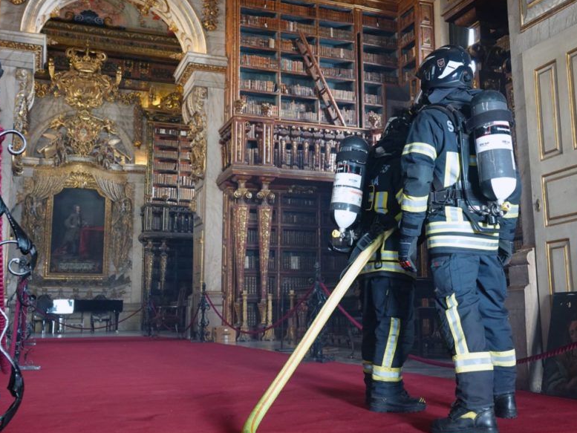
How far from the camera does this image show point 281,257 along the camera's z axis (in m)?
12.2

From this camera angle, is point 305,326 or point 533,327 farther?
point 305,326

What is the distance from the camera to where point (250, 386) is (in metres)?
4.69

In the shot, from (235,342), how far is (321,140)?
3.86 meters

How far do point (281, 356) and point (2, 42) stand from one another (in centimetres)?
740

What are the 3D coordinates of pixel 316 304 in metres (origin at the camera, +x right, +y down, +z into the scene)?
(0.30, 0.93, 6.89)

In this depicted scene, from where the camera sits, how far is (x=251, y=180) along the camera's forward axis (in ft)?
37.5

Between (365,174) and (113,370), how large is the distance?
3536mm

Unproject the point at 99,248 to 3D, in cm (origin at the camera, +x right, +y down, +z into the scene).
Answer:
(-493, 83, 1724)

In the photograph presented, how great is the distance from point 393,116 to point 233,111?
322 inches

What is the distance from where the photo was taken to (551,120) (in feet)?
15.5

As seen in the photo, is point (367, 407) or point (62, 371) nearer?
point (367, 407)

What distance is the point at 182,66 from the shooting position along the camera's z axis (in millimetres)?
12245

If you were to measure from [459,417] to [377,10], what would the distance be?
1111cm

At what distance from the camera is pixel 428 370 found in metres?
5.89

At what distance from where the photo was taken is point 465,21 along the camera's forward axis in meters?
7.14

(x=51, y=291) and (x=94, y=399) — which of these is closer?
(x=94, y=399)

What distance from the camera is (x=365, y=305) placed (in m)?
3.78

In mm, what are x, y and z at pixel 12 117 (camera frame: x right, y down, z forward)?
(-4441, -1596, 10741)

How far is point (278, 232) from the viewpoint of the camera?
12.1 m

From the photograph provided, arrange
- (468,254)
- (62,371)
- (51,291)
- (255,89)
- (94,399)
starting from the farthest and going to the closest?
1. (51,291)
2. (255,89)
3. (62,371)
4. (94,399)
5. (468,254)

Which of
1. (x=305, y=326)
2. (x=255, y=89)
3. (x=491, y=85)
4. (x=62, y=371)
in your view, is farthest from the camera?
(x=255, y=89)

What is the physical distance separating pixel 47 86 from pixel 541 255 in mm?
14994
